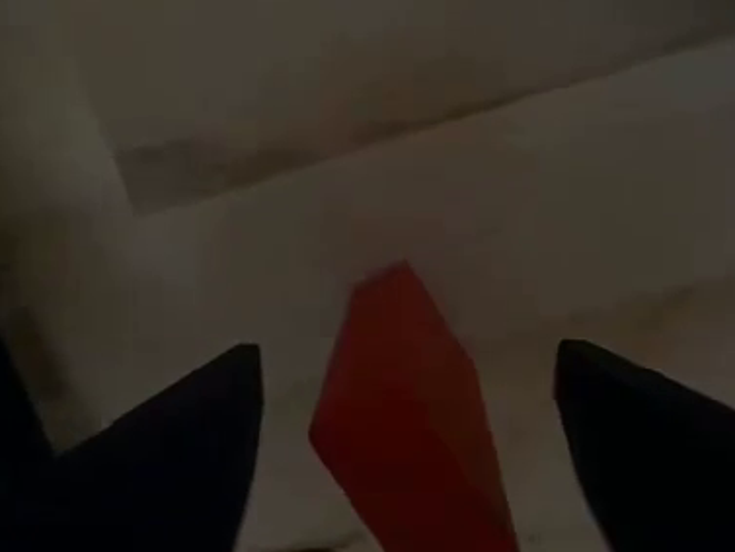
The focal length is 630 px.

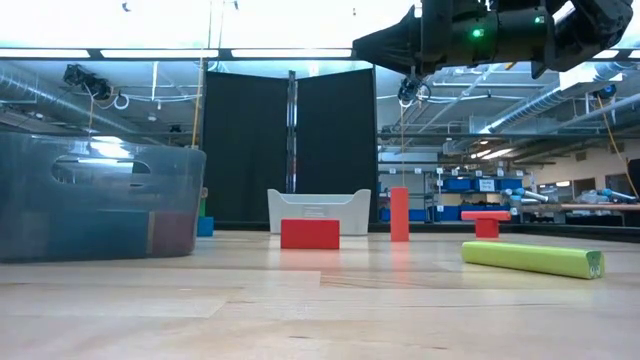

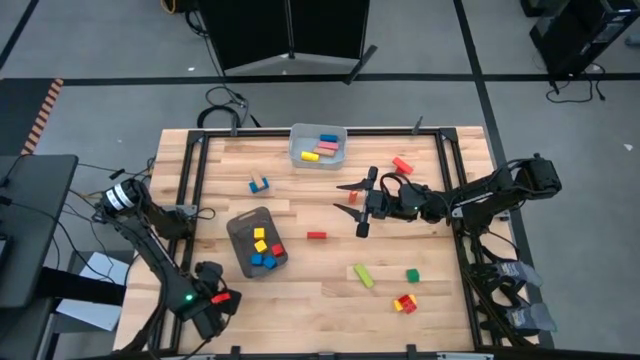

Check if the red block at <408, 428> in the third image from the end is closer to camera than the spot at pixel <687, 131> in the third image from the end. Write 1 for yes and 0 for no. 1
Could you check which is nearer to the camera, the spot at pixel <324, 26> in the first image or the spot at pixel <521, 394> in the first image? the spot at pixel <324, 26> in the first image
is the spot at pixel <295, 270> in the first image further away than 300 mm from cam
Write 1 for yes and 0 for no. 0
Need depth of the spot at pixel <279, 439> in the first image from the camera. 156 mm
